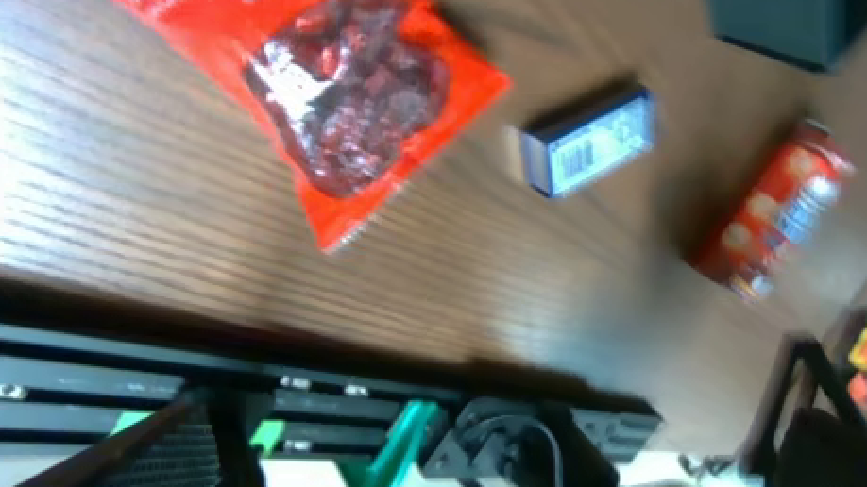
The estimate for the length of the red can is 13 cm.
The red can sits 47 cm from the camera.
